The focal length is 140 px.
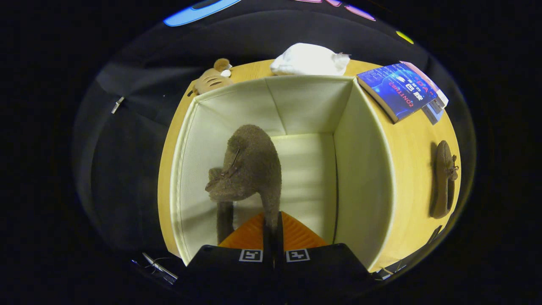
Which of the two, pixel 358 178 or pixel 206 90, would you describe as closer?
pixel 358 178

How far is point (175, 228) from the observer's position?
0.298 feet

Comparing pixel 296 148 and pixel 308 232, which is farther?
pixel 296 148

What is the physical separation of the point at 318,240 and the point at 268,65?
524mm

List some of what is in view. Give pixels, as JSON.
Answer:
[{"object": "open storage box", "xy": [364, 169]}, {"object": "table", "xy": [410, 156]}, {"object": "brown suede shoe", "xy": [442, 161]}]

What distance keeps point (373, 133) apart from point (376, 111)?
0.824ft

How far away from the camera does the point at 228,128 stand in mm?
200

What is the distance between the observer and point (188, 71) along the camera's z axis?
0.429 metres

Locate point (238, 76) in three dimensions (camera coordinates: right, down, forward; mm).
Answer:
(-124, -317, 384)

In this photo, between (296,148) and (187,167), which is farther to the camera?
(296,148)

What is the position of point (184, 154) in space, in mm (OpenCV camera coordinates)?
(-94, -4, 123)

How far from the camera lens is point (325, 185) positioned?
0.241 meters

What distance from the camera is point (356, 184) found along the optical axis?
0.472 feet

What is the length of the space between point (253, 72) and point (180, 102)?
0.333 metres

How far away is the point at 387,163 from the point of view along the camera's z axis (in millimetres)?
78

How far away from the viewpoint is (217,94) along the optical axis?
0.452 ft

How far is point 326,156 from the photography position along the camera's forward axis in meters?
0.253
